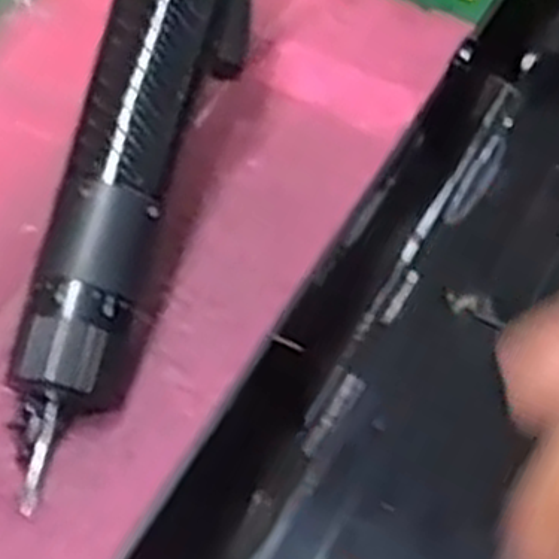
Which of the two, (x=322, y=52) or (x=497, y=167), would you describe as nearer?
(x=497, y=167)

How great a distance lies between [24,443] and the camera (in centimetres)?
33.5

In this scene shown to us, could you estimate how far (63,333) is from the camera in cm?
33.2

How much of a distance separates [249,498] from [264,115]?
16.3 cm

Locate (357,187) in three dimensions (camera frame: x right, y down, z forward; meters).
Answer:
(0.027, -0.032, 0.410)

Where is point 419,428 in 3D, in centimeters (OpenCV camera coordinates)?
(4.1, 4.3, 34.0)

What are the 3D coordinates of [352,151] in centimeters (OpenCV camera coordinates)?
(2.6, -4.6, 42.0)

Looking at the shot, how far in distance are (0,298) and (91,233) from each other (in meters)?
0.052

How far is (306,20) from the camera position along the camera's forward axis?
0.470m

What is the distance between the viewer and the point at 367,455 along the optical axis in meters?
0.332

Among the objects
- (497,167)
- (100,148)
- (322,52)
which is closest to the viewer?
(100,148)

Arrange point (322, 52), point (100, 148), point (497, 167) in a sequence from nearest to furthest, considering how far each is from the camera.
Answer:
point (100, 148)
point (497, 167)
point (322, 52)

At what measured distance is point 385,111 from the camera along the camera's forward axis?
1.412 feet

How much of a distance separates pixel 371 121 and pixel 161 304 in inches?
4.38

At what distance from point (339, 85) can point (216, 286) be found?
0.106 metres

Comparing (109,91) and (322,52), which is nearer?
(109,91)

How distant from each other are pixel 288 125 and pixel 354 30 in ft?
0.205

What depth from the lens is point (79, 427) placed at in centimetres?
34.4

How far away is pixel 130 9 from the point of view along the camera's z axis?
0.367m

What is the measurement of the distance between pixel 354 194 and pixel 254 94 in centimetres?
6.3

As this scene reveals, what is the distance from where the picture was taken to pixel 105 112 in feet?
1.165

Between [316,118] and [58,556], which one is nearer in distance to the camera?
[58,556]

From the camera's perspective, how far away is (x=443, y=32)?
1.509 ft
